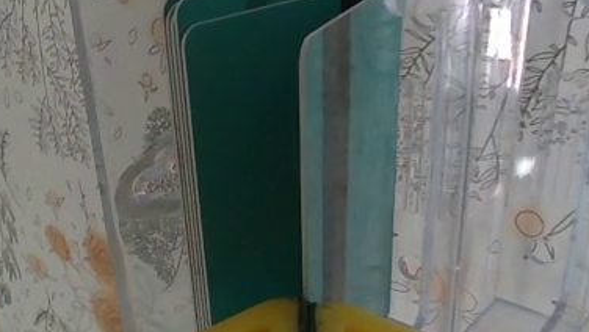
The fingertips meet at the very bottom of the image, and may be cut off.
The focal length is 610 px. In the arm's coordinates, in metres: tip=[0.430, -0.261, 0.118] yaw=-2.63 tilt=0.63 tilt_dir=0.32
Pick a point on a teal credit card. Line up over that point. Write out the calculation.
Teal credit card: at (240, 58)
Spot straight below the gripper: (511, 132)
Gap right in the image ≈ -0.017 m
Gap up in the image ≈ 0.039 m
Image right, in the arm's axes = (cos(yaw), sin(yaw)) = (cos(-2.63), sin(-2.63)) = (-0.872, -0.490)
Image up, in the arm's axes = (-sin(yaw), cos(yaw)) = (0.490, -0.872)
Move = gap right * image right + gap up * image up = -0.017 * (-0.872, -0.490) + 0.039 * (0.490, -0.872) = (0.034, -0.026) m
Goal = tip + move = (0.430, -0.261) + (0.034, -0.026) = (0.464, -0.287) m
Length of the move = sqrt(0.034^2 + (-0.026)^2) = 0.043 m
Already lined up (within 0.02 m)? 0.043 >= 0.02, so no
